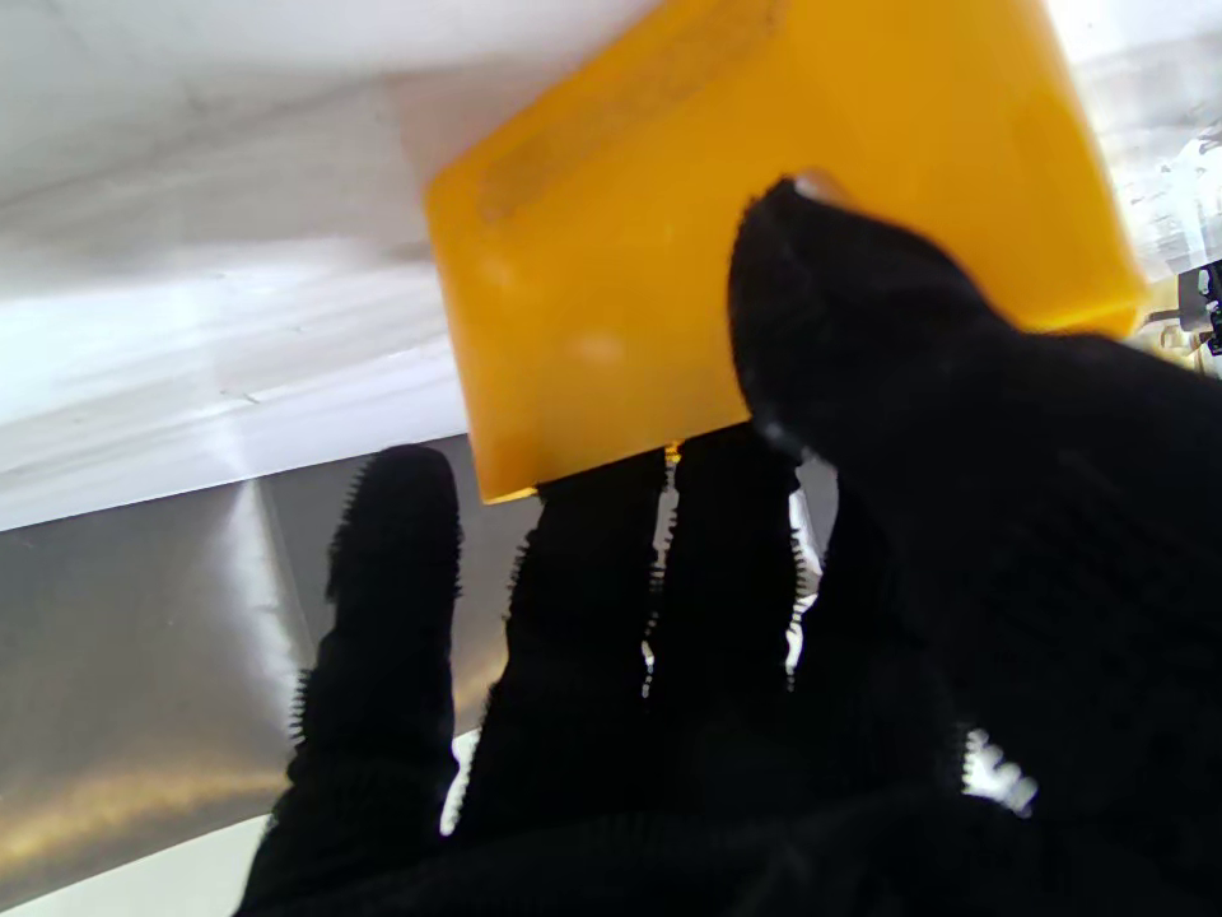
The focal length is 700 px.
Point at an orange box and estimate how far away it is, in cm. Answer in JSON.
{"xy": [899, 93], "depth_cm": 8.3}
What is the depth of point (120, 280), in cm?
13.0
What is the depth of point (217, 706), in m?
0.37
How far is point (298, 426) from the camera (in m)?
0.30
